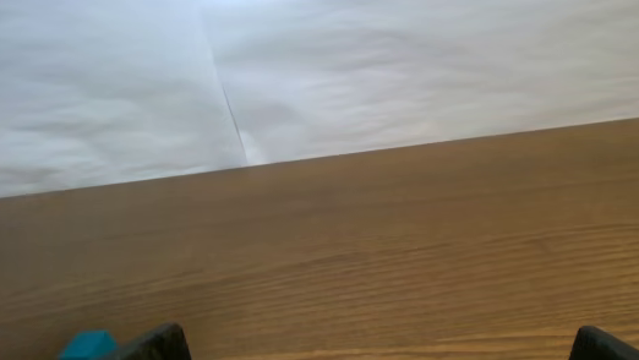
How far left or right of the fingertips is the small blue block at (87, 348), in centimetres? 23.4 left
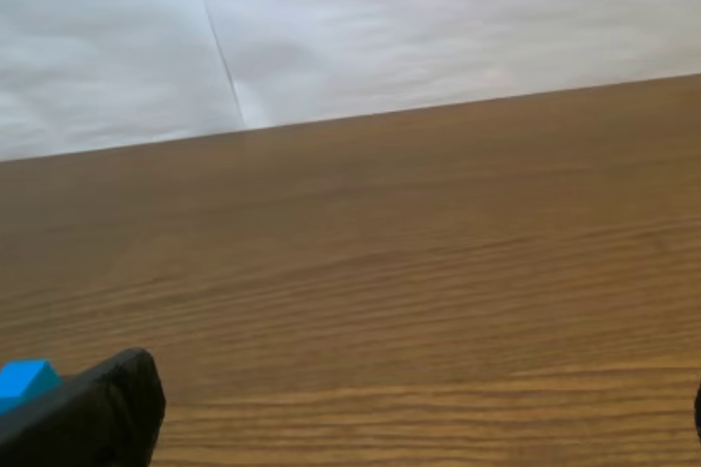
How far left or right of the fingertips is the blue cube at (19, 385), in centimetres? 23.3 left
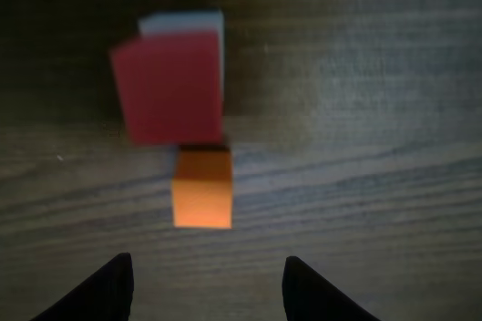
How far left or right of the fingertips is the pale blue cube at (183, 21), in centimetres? 1.1 left
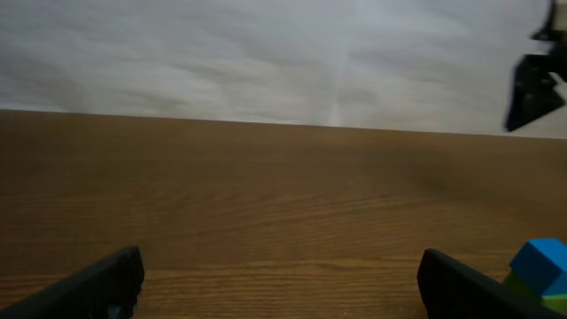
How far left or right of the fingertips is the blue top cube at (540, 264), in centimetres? 19.2 right
